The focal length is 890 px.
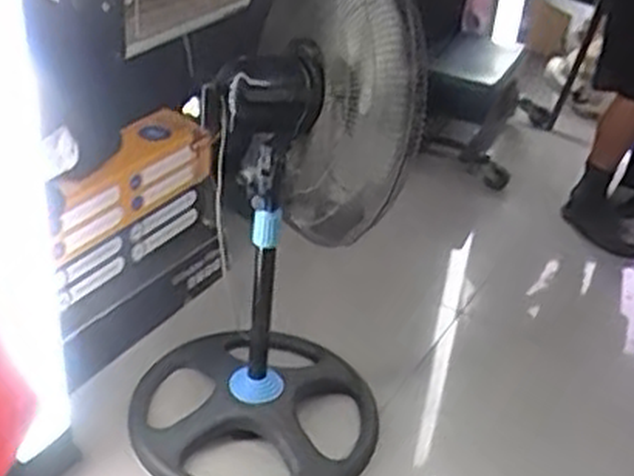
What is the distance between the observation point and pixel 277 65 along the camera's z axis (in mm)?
1467

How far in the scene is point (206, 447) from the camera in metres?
1.683

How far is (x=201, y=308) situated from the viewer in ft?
5.895

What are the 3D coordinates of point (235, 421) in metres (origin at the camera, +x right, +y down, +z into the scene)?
(-0.156, 0.351, 1.688)

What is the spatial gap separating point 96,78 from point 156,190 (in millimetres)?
423

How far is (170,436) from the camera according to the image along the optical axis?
173.3cm

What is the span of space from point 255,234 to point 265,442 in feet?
1.305

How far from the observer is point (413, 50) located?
1.308 m

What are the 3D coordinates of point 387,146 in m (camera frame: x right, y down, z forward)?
(0.107, -0.140, 1.358)

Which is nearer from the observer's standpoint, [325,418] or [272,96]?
[272,96]

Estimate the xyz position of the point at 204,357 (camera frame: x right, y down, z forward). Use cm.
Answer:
(-23.1, 24.7, 181.8)

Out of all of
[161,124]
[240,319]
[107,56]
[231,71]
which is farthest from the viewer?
[161,124]

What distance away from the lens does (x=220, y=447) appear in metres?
1.662

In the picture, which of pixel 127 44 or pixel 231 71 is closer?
pixel 231 71

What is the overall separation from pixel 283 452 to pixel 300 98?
64.8cm

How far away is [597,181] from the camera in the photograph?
2557 mm

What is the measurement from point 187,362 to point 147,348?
0.136 metres

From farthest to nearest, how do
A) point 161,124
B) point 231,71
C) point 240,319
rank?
point 161,124
point 240,319
point 231,71

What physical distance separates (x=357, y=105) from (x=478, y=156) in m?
1.362

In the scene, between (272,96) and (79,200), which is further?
(79,200)

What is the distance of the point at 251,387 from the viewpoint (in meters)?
1.721

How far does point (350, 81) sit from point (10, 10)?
1.802 ft

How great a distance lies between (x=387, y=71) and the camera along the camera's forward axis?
1334mm
